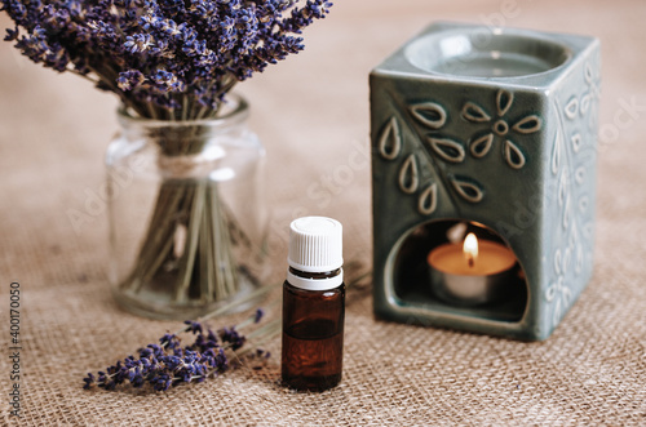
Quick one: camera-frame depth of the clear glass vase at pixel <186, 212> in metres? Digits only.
0.584
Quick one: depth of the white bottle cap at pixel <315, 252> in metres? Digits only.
0.501
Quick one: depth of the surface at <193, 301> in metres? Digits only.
0.590
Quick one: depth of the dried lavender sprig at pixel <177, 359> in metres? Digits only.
0.521
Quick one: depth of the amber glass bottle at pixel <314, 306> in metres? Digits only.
0.516
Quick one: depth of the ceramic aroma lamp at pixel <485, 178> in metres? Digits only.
0.544
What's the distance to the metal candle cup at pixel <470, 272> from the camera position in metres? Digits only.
0.582
